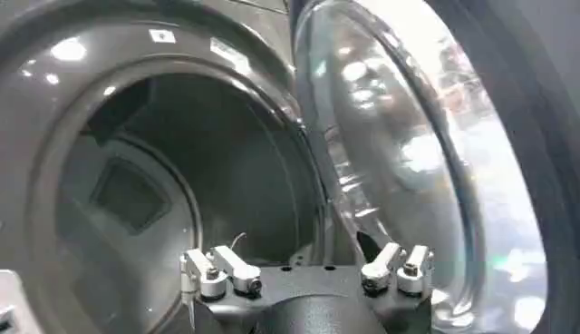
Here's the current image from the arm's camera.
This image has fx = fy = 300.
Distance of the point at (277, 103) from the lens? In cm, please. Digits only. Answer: 49.0
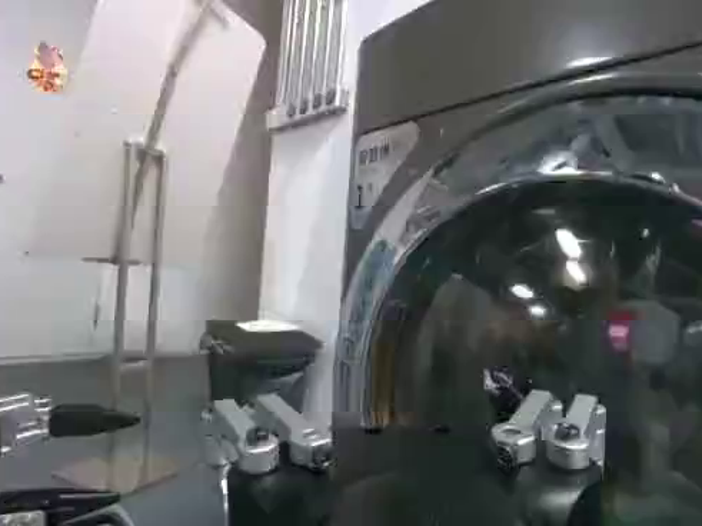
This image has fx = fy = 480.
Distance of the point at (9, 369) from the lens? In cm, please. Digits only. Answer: 262.8
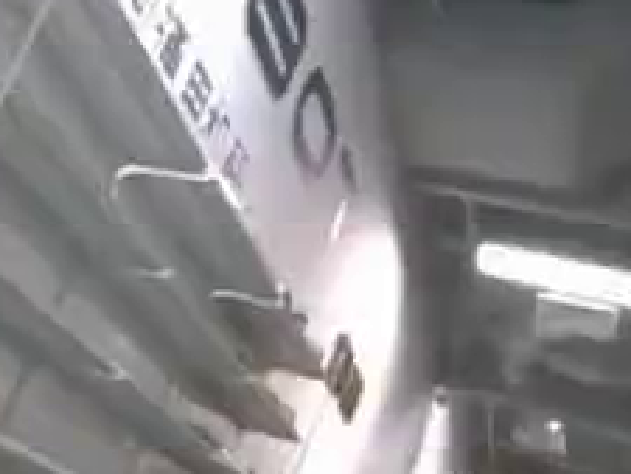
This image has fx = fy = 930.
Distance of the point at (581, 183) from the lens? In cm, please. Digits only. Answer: 510.6
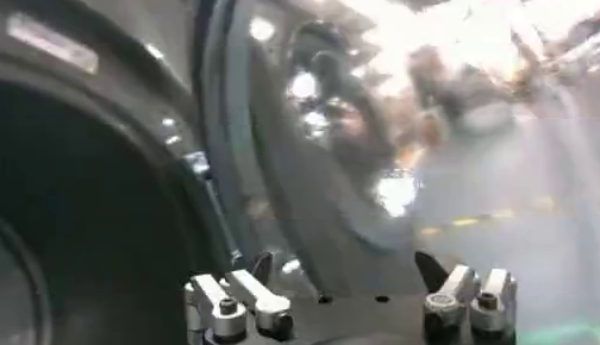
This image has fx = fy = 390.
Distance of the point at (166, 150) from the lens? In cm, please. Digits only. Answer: 43.1
